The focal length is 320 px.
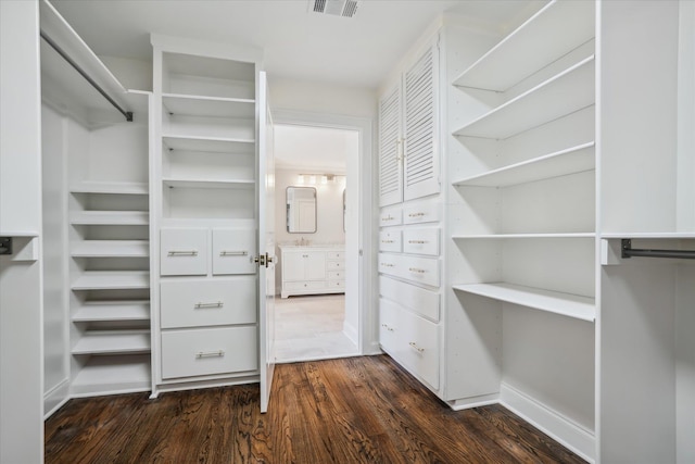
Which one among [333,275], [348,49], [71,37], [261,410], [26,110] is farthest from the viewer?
[333,275]

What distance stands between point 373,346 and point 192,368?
147cm

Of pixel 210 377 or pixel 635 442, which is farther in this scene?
pixel 210 377

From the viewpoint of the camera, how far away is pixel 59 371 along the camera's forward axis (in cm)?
202

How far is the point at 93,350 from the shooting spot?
2125mm

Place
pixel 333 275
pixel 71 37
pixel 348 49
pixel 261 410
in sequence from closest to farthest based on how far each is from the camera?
1. pixel 71 37
2. pixel 261 410
3. pixel 348 49
4. pixel 333 275

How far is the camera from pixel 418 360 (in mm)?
2209

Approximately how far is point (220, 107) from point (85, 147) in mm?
985

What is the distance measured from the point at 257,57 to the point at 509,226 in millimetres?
2076

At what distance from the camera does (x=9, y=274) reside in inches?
45.0

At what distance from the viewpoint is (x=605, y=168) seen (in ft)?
3.69

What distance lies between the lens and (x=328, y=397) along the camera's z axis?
2.11 m

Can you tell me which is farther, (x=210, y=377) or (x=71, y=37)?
(x=210, y=377)

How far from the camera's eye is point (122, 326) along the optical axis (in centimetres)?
240

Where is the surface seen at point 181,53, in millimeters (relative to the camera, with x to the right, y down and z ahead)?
(-1125, -1210, 2199)

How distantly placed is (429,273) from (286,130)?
9.48ft

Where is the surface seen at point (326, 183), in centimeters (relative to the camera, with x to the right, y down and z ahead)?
(-41, -94, 623)

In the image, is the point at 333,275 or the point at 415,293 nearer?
the point at 415,293

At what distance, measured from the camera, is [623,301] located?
1.15m

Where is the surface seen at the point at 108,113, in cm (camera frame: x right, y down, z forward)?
(-173, -85, 234)

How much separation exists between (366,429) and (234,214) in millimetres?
1771

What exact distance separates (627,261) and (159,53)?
2792mm

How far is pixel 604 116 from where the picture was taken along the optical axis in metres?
1.12
